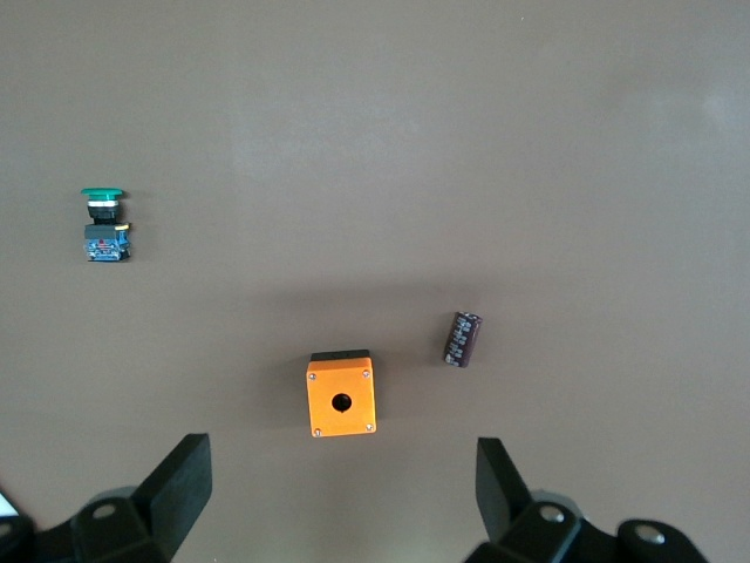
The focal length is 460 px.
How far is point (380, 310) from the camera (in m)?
0.549
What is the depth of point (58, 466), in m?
0.560
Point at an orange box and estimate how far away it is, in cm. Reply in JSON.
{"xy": [341, 393], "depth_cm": 49.8}
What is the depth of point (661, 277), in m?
0.565
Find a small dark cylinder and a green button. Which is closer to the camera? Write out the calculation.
Small dark cylinder: pixel (463, 339), depth ≈ 53.6 cm
Green button: pixel (106, 223), depth ≈ 48.6 cm
Depths: 48.6 < 53.6
Answer: green button
